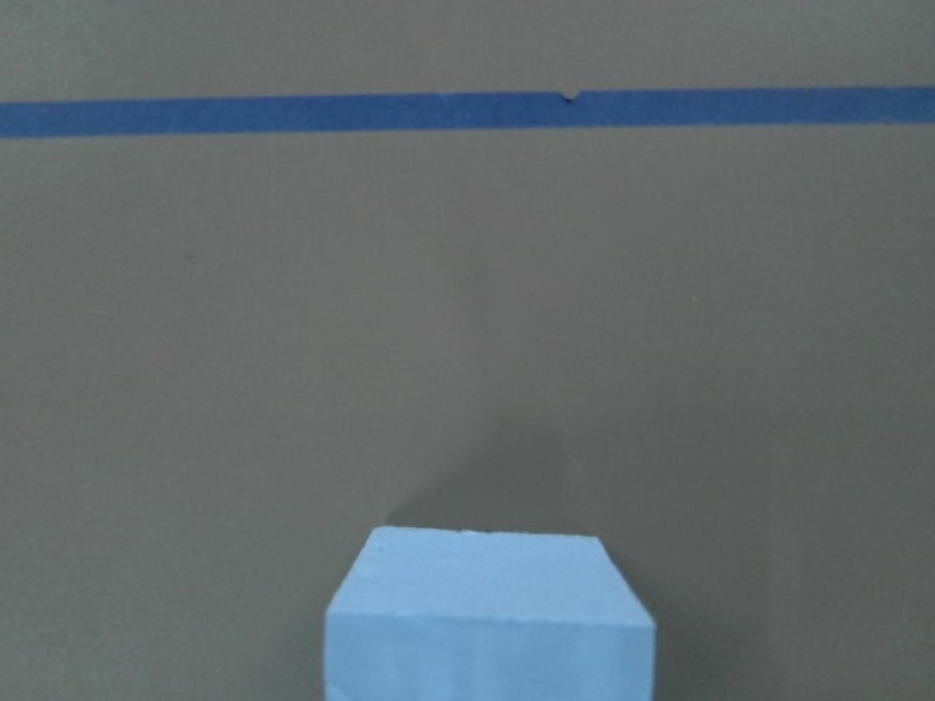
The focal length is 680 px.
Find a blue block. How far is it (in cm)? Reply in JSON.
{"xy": [440, 614], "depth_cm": 12.5}
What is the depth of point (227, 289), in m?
0.190
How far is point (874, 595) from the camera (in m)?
0.185
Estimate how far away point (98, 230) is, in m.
0.190
